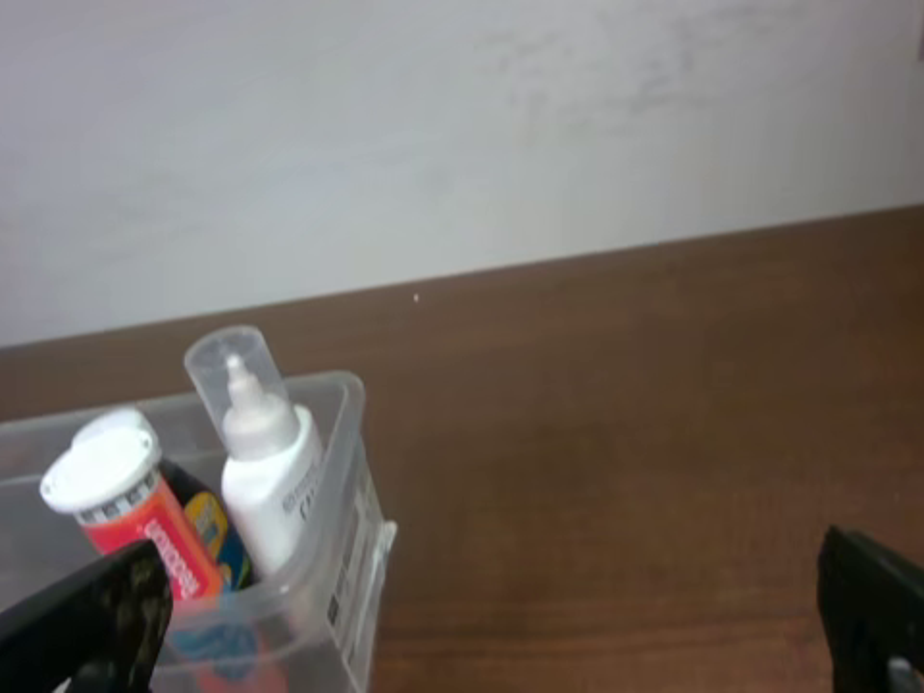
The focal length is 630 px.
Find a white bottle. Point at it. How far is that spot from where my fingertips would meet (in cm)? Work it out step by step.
Where the fingertips would meet: at (466, 573), depth ≈ 9.5 cm
White bottle: at (274, 464), depth ≈ 24.1 cm
Forward = object depth - fingertip depth = 24.1 - 9.5 = 14.6 cm
Right of the fingertips ≈ -7.5 cm
Down from the fingertips ≈ 1.2 cm
Total distance = √(forward² + right² + down²) = √(14.6² + (-7.5)² + 1.2²) = 16.5 cm
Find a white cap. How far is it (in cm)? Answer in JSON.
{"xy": [99, 470], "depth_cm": 19.6}
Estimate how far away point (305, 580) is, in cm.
20.5
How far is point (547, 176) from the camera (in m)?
0.58
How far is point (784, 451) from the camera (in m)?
0.34
